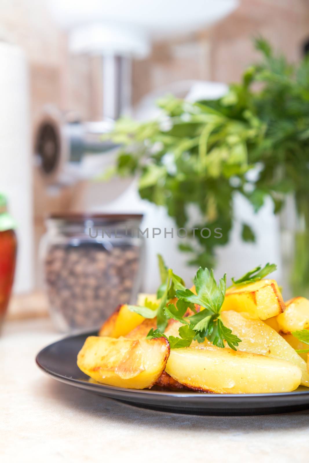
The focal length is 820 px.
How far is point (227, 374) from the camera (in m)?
0.43
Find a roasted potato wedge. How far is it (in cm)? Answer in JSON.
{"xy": [231, 371], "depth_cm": 43.4}
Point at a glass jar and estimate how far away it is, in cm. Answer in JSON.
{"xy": [91, 266], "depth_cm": 72.9}
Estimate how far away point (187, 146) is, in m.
0.78
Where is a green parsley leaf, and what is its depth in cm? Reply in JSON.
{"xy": [162, 307], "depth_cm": 49.7}
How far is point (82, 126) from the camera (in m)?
0.91
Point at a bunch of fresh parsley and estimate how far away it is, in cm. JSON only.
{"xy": [190, 301], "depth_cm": 46.8}
